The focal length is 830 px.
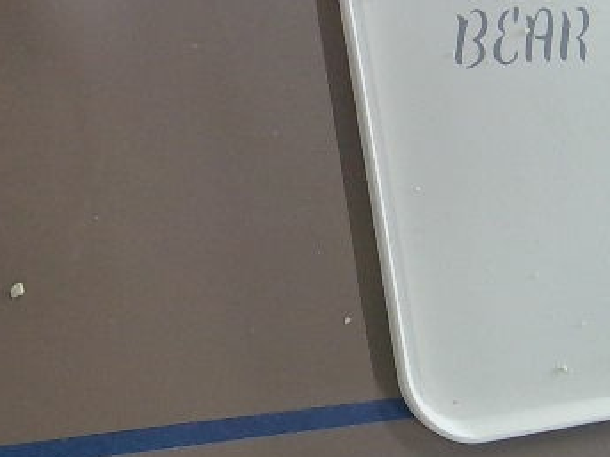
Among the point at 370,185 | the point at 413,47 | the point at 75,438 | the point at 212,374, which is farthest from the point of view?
the point at 413,47

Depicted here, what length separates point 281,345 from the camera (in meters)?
0.37

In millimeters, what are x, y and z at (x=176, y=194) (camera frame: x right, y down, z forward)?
(-57, -15, 363)

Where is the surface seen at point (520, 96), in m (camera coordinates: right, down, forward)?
(0.108, -0.066, 0.435)

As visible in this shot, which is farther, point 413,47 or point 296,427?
point 413,47

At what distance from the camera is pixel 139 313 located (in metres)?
0.35

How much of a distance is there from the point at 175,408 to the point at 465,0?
250mm

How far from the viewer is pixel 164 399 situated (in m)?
0.34

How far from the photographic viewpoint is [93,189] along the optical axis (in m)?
0.35

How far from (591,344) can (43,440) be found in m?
0.27

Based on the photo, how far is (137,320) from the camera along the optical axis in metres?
0.35

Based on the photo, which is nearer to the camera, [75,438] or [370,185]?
[75,438]

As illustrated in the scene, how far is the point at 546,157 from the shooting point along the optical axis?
17.06 inches

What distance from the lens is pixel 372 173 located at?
392mm

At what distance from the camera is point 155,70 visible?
1.216ft

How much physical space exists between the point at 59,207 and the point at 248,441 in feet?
0.42

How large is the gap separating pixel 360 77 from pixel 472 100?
0.06 metres

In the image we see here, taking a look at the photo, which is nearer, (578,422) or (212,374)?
(212,374)

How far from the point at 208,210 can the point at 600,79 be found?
22.6 cm

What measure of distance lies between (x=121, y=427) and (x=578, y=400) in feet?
0.73

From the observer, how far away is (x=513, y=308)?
411 mm

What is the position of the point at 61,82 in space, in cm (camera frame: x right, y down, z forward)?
(-10.6, -6.4, 35.5)

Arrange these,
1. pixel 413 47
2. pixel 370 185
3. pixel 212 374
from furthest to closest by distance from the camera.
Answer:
pixel 413 47, pixel 370 185, pixel 212 374
